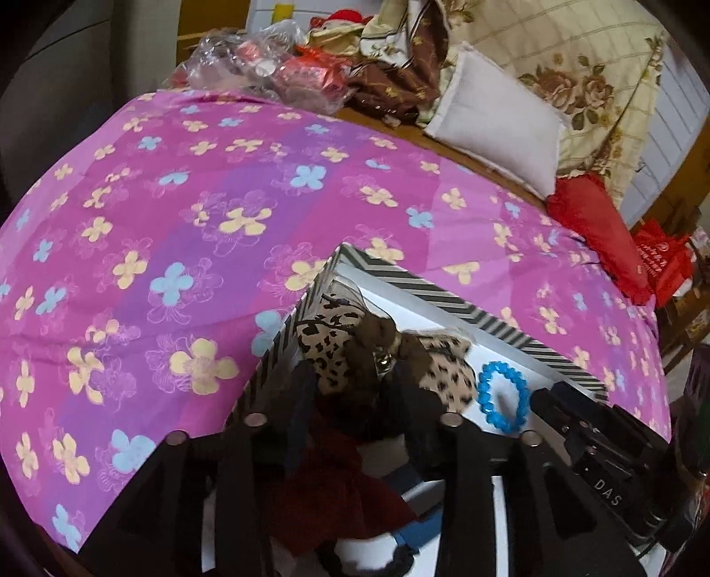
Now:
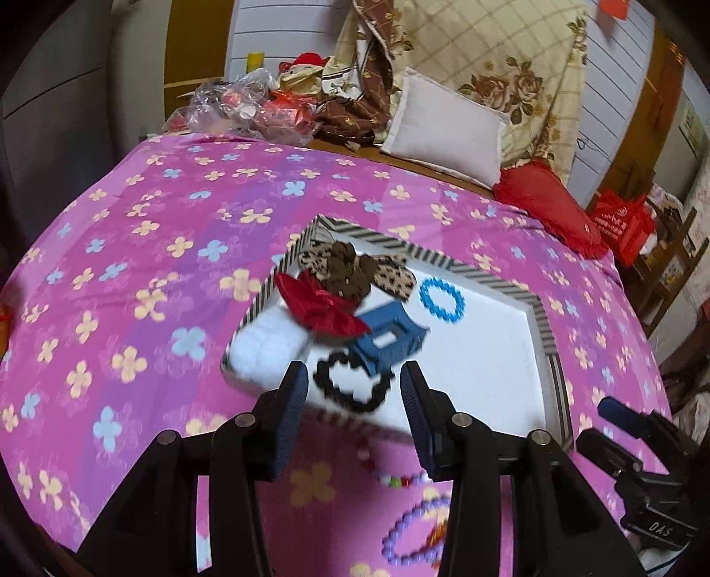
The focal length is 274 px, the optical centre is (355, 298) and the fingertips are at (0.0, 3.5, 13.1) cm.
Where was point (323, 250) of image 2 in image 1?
[342, 315]
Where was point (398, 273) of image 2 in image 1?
[454, 376]
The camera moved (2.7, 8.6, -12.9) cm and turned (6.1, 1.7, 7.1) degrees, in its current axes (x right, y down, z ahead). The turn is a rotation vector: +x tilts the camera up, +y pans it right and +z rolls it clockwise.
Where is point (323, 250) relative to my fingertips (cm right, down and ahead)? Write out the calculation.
Same point in image 1: (342, 315)
Lens distortion: small
Without the rotation = (342, 315) rotated by (-6.1, -1.7, -7.1) degrees = (338, 347)
Shift in y = 347 − 250 = 97 px
Pixels from centre = 347 − 298 = 49 px
Depth = (focal length × move down − pixels from centre × move ahead) ÷ shift = (274 × 8.6 − 49 × (-12.9)) ÷ 97 = (2356.4 − (-632.1)) ÷ 97 = 2988.5 ÷ 97 = 30.8 cm
Right of the camera = (x − centre x) × depth ÷ focal length = (323 − 355) × 30.8 ÷ 274 = -3.6 cm
Down from the camera = (y − centre y) × depth ÷ focal length = (250 − 298) × 30.8 ÷ 274 = -5.4 cm
Offset = (right, down, depth) − fingertips = (-3.6, -5.4, 30.8) − (0.0, 3.5, 13.1) = (-3.6, -8.9, 17.7) cm
Would the fingertips close on that exact spot? no
